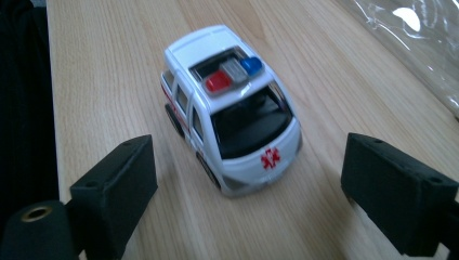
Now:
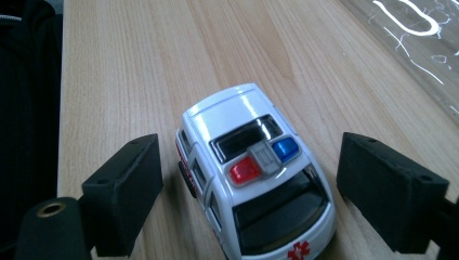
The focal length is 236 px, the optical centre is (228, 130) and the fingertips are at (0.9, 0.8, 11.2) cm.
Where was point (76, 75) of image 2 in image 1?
[64, 47]
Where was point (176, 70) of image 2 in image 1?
[159, 38]
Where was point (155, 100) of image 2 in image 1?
[141, 63]
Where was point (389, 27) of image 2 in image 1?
out of view
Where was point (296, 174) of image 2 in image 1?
[262, 88]
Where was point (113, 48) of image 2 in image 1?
[97, 22]
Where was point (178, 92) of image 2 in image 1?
[161, 55]
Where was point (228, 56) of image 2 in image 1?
[205, 23]
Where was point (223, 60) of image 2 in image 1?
[200, 26]
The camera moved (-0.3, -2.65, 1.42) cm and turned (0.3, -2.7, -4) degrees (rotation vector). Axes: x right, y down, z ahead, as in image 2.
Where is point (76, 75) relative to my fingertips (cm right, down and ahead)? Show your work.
Same point in image 1: (64, 47)
Lens distortion: small
With the camera's turn undone = (64, 47) rotated by (-0.3, 2.7, 4) degrees = (86, 40)
Shift in y = 40 - 75 = -35 px
Pixels from centre = 40 - 130 = -90 px
Depth = (focal length · move down - pixels from centre · move ahead) / shift = (236 · (-2.65) - (-90) · 1.42) / (-35) = (-625.4 - (-127.8)) / (-35) = -497.6 / (-35) = 14.2 cm
Right of the camera ≈ -9.3 cm
Down from the camera ≈ -3.4 cm
Offset = (right, down, depth) - fingertips = (-9.3, -3.4, 14.2) - (0.9, 0.8, 11.2) = (-10.2, -4.2, 3.0) cm
Between the fingers? no
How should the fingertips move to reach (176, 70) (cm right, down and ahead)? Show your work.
Same point in image 1: (159, 38)
Lens distortion: small
With the camera's turn undone = (159, 38) rotated by (-0.3, 2.7, 4) degrees = (177, 36)
Shift in y = 36 - 70 = -34 px
Pixels from centre = 36 - 130 = -94 px
Depth = (focal length · move down - pixels from centre · move ahead) / shift = (236 · (-2.65) - (-94) · 1.42) / (-34) = (-625.4 - (-133.48)) / (-34) = -491.92 / (-34) = 14.5 cm
Right of the camera = (x - centre x) · depth / focal length = (176 - 228) · 14.5 / 236 = -3.2 cm
Down from the camera = (y - centre y) · depth / focal length = (70 - 130) · 14.5 / 236 = -3.7 cm
Offset = (right, down, depth) - fingertips = (-3.2, -3.7, 14.5) - (0.9, 0.8, 11.2) = (-4.1, -4.5, 3.3) cm
Between the fingers? no
